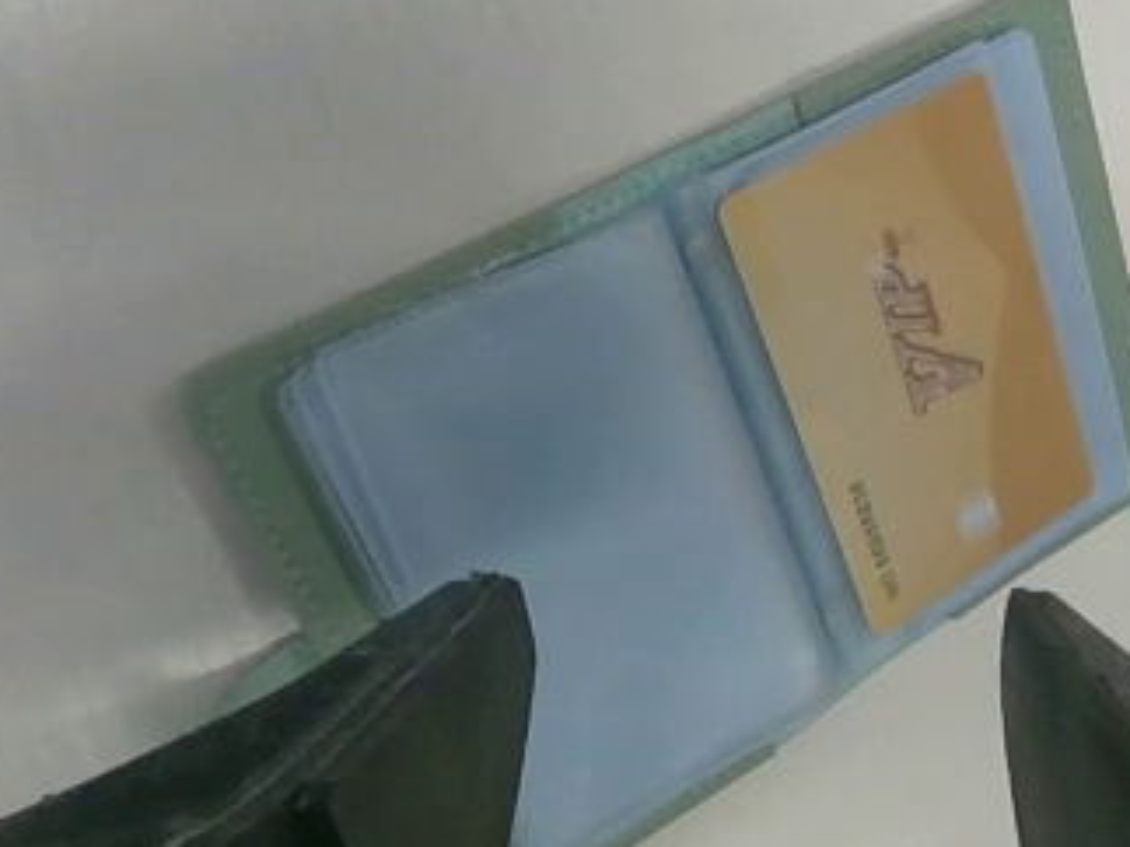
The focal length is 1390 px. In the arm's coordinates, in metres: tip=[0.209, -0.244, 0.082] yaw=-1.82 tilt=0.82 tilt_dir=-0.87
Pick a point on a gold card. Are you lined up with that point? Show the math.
Gold card: pixel (883, 257)
Going straight down, the gripper lands at: (494, 424)
Offset right in the picture ≈ 0.068 m
Offset up in the picture ≈ 0.021 m
Picture right, in the arm's axes = (cos(yaw), sin(yaw)) = (cos(-1.82), sin(-1.82)) = (-0.247, -0.969)
Picture up, in the arm's axes = (-sin(yaw), cos(yaw)) = (0.969, -0.247)
Move = offset right × picture right + offset up × picture up = 0.068 × (-0.247, -0.969) + 0.021 × (0.969, -0.247) = (0.004, -0.071) m
Target = tip + move = (0.209, -0.244) + (0.004, -0.071) = (0.213, -0.315) m
Distance to move = √(0.004² + (-0.071)²) = 0.071 m
Lined up (within 0.02 m)? 0.071 ≥ 0.02, so no
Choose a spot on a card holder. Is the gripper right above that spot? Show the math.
Card holder: pixel (641, 404)
Going straight down, the gripper lands at: (494, 424)
Offset right in the picture ≈ 0.024 m
Offset up in the picture ≈ 0.001 m
Picture right, in the arm's axes = (cos(yaw), sin(yaw)) = (cos(-1.82), sin(-1.82)) = (-0.247, -0.969)
Picture up, in the arm's axes = (-sin(yaw), cos(yaw)) = (0.969, -0.247)
Move = offset right × picture right + offset up × picture up = 0.024 × (-0.247, -0.969) + 0.001 × (0.969, -0.247) = (-0.005, -0.024) m
Target = tip + move = (0.209, -0.244) + (-0.005, -0.024) = (0.204, -0.268) m
Distance to move = √((-0.005)² + (-0.024)²) = 0.025 m
Lined up (within 0.02 m)? 0.025 ≥ 0.02, so no
